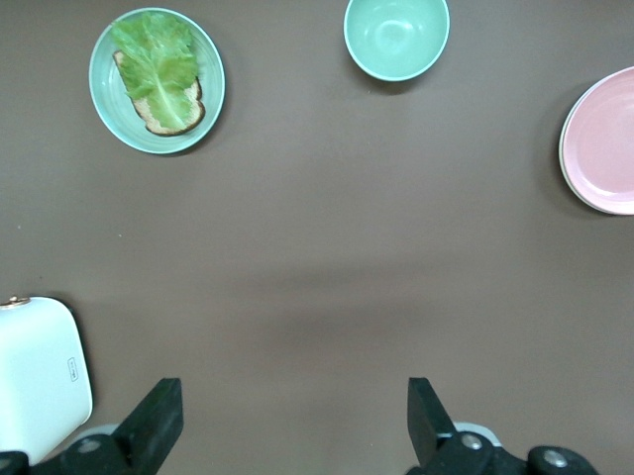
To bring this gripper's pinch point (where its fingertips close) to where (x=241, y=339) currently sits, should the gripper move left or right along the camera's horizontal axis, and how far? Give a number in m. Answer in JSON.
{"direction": "left", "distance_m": 0.119}

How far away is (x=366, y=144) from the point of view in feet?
1.866

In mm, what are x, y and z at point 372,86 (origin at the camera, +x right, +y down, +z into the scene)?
(77, -225, 555)

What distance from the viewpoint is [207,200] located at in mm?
597

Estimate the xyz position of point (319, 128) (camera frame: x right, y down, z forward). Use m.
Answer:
(-0.001, -0.169, 0.569)

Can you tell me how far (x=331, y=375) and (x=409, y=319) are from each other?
159 mm

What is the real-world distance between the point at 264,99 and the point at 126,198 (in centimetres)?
26.9

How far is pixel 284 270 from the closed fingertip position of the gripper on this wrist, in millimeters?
445

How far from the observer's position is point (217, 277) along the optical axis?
2.021 feet

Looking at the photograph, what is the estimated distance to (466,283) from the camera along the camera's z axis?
1.944 ft

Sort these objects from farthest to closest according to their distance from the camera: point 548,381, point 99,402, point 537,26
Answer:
point 99,402 → point 548,381 → point 537,26

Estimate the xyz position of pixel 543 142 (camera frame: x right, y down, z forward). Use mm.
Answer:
(324, -145, 553)

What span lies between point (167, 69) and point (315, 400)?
55.8cm

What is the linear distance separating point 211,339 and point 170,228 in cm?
19.5

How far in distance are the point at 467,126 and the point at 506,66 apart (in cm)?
9.6

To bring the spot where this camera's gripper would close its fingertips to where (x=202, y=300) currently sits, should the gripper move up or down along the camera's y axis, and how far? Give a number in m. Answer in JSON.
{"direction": "down", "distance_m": 0.033}

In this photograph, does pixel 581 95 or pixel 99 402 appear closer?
pixel 581 95

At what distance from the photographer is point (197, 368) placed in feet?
2.112

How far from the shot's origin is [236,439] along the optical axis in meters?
0.661

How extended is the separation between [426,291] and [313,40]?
0.411 m

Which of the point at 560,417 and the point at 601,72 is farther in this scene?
the point at 560,417

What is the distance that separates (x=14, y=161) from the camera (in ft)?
1.986

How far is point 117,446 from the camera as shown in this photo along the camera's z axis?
0.348ft

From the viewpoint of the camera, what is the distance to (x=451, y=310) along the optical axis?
600 millimetres

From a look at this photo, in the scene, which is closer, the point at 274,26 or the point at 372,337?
the point at 274,26

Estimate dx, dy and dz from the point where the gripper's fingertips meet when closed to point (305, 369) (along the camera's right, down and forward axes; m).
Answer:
(-0.014, 0.149, 0.467)

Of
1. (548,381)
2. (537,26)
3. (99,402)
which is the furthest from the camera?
(99,402)
